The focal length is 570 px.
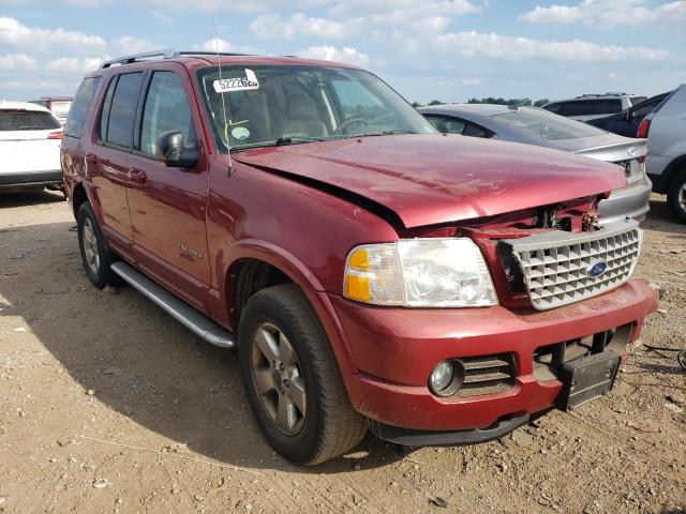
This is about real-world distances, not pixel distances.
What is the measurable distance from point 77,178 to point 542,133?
4596 mm

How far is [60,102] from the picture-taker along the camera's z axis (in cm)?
1738

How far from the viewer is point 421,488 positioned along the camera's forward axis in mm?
2486

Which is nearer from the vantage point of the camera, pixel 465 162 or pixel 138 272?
pixel 465 162

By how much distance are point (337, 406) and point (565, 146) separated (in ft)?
14.5

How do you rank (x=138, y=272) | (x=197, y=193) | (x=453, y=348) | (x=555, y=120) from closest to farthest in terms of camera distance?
1. (x=453, y=348)
2. (x=197, y=193)
3. (x=138, y=272)
4. (x=555, y=120)

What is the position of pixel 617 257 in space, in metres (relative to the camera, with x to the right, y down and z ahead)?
(1.19, 0.00, 2.47)

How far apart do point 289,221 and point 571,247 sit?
114cm

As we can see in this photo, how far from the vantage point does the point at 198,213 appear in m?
3.07

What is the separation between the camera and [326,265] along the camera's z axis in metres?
2.21

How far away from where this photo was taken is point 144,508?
2.44 m

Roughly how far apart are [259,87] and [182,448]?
6.69 feet

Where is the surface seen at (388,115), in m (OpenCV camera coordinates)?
(0.30, -0.94, 3.80)

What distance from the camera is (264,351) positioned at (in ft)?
8.73

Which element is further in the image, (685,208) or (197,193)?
(685,208)

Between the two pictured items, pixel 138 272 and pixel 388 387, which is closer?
pixel 388 387

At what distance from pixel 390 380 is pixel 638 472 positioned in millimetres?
1319

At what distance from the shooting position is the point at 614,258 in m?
2.45

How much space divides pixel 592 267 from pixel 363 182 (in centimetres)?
99

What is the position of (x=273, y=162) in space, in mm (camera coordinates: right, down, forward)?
(-338, -464, 2799)

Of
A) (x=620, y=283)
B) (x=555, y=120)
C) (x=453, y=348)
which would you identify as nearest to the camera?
(x=453, y=348)

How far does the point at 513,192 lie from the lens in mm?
2244

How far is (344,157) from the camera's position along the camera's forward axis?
9.09 feet
